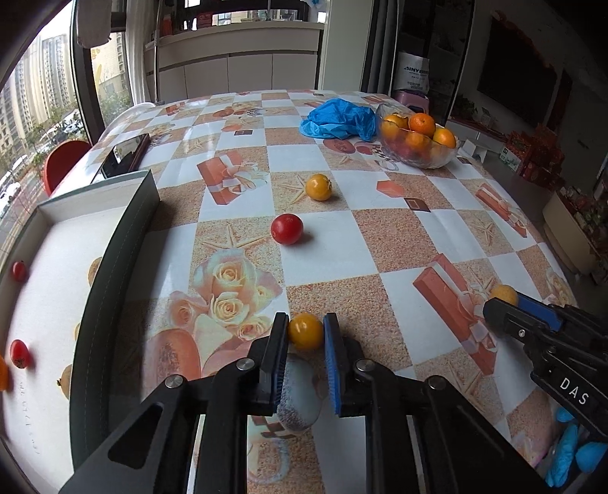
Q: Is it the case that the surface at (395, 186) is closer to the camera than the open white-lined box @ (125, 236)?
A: no
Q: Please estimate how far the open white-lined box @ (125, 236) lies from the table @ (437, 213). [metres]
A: roughly 0.277 m
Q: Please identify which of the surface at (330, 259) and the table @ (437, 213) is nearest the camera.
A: The surface at (330, 259) is nearer the lens.
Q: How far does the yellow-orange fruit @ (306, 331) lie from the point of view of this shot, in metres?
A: The yellow-orange fruit @ (306, 331) sits about 0.110 m away.
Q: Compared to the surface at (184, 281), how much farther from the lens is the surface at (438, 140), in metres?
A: It's 0.111 m deeper.
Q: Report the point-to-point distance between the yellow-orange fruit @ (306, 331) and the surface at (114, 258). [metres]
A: Roughly 0.133 m in a straight line.
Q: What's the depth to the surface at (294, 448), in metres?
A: Roughly 0.088 m from the viewpoint.
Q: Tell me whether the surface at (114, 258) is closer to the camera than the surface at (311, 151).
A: yes
